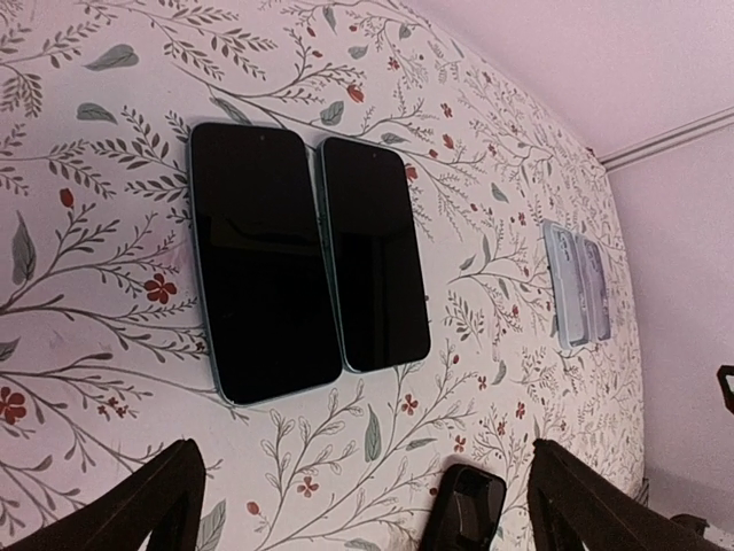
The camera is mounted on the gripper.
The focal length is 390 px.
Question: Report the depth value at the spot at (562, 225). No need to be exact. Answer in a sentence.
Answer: The spot at (562, 225) sits about 474 millimetres away.

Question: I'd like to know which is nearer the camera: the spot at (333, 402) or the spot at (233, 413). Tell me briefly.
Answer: The spot at (233, 413), it seems.

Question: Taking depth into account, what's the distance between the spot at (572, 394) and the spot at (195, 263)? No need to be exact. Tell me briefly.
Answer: approx 425 millimetres

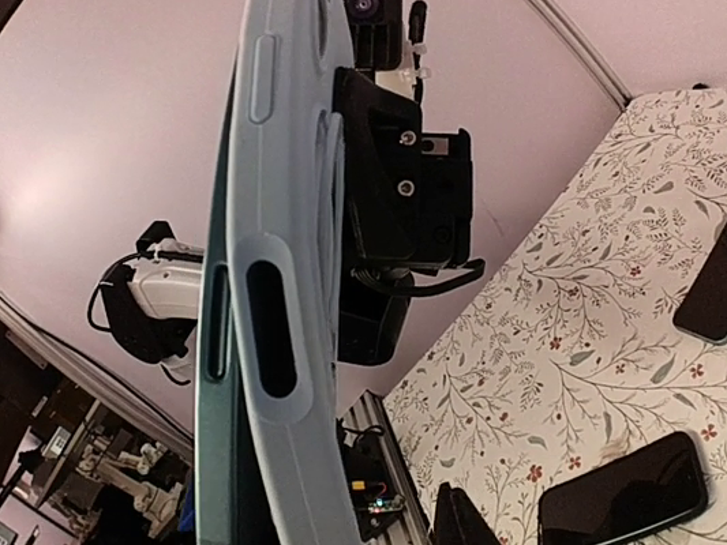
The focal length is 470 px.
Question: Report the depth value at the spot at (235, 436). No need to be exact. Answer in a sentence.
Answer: The spot at (235, 436) sits about 64 millimetres away.

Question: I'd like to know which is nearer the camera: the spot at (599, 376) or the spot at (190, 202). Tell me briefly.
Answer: The spot at (599, 376), it seems.

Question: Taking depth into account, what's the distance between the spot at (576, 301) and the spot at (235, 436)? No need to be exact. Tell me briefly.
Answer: approx 535 millimetres

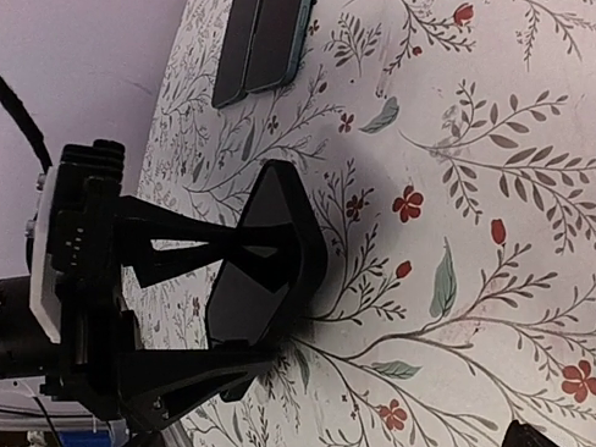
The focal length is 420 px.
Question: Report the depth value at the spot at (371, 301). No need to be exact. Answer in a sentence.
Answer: The spot at (371, 301) sits about 192 millimetres away.

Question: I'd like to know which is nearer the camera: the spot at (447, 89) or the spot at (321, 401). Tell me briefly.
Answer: The spot at (447, 89), it seems.

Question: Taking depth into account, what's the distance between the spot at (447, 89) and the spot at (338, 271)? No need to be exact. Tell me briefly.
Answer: approx 105 millimetres

